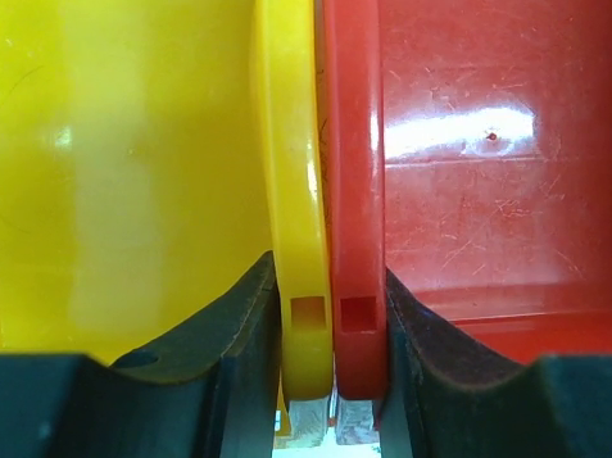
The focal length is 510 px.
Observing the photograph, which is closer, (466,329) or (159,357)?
(159,357)

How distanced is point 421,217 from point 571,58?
0.078 m

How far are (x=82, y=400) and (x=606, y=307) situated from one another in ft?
0.662

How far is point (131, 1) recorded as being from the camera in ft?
0.551

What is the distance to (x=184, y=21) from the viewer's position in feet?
0.558

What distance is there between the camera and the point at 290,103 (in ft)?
0.295

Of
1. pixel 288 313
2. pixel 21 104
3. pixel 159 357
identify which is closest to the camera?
pixel 159 357

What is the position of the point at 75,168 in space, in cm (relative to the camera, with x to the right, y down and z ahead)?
(-7.9, -2.1, 17.5)

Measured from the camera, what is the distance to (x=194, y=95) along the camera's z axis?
173mm

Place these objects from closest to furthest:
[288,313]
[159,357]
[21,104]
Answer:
[159,357], [288,313], [21,104]

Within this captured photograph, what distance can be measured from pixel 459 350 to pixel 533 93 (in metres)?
0.127

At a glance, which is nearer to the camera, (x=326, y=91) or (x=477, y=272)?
(x=326, y=91)

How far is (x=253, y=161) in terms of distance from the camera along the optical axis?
0.570 ft

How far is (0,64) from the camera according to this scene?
170 millimetres

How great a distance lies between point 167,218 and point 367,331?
0.102 meters

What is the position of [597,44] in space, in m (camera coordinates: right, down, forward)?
(0.103, -0.065, 0.169)

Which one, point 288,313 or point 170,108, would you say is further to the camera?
point 170,108

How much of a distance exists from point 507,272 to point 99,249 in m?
0.146

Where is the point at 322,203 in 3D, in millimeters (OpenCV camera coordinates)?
(3, -5, 95)

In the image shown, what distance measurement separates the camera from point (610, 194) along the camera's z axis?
0.178 meters

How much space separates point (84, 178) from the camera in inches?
6.91

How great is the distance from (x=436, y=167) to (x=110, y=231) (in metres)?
0.116

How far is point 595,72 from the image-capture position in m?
0.170
